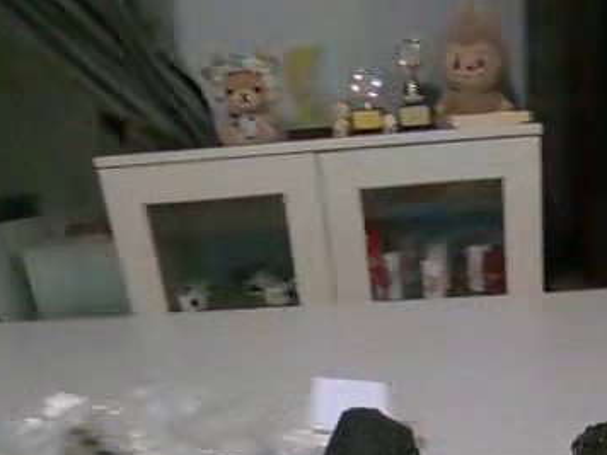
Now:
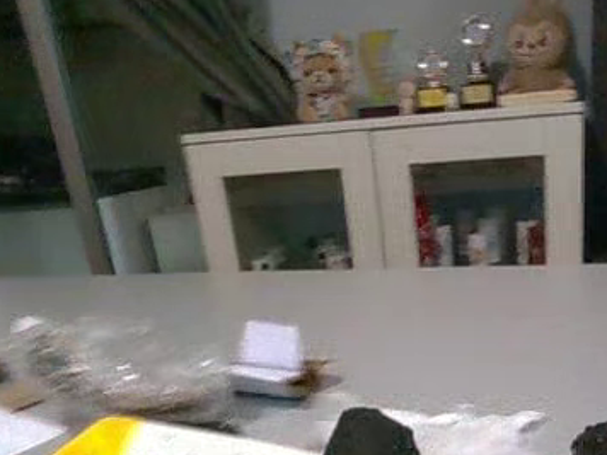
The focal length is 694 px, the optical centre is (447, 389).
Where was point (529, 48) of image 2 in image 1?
[467, 69]
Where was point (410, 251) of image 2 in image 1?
[362, 281]
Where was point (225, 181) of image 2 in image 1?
[149, 209]
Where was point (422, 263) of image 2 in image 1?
[375, 294]
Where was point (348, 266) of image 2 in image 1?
[293, 300]
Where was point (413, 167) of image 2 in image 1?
[364, 192]
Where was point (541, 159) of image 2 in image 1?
[499, 182]
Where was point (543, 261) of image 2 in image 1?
[503, 290]
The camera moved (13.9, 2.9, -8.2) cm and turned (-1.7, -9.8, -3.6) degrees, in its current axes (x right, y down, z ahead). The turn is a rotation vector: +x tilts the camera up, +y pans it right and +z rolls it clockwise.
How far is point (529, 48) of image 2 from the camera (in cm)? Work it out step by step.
Same point in image 1: (467, 69)
Lens distortion: small
With the camera's turn undone = (467, 69) rotated by (1.7, 9.8, 3.6) degrees = (610, 42)
Parallax in x = 610 - 529 = 81 px
Pixels from centre = 610 - 447 = 163 px
Depth = (focal length * move right - pixels from centre * move ahead) / parallax = (694 * 13.9 - 163 * (-8.2)) / 81 = (9646.6 - (-1336.6)) / 81 = 10983.2 / 81 = 135.6 cm
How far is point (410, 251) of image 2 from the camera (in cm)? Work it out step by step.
Same point in image 1: (362, 281)
Lens distortion: small
With the camera's turn undone = (362, 281) rotated by (1.7, 9.8, 3.6) degrees = (489, 259)
Parallax in x = 489 - 410 = 79 px
Pixels from centre = 489 - 447 = 42 px
Depth = (focal length * move right - pixels from centre * move ahead) / parallax = (694 * 13.9 - 42 * (-8.2)) / 79 = (9646.6 - (-344.4)) / 79 = 9991 / 79 = 126.5 cm
